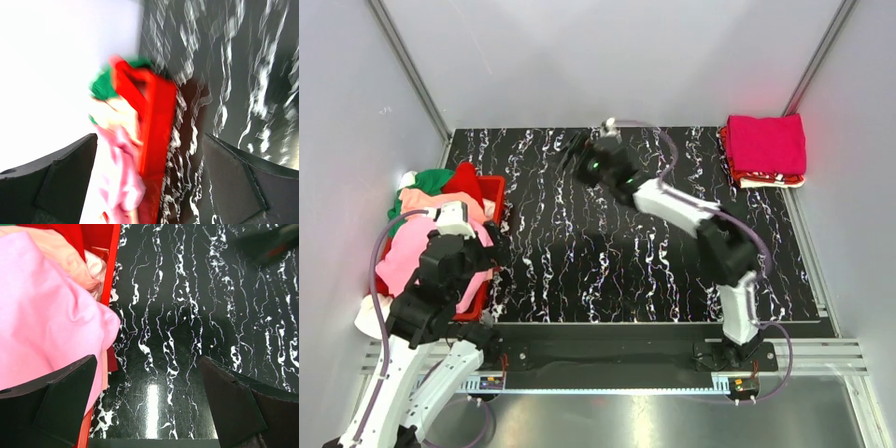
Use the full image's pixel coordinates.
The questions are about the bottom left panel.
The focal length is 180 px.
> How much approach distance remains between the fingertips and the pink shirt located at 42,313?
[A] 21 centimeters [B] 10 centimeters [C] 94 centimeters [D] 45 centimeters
[B] 10 centimeters
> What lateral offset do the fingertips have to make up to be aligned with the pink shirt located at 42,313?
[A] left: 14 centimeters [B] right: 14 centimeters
[A] left: 14 centimeters
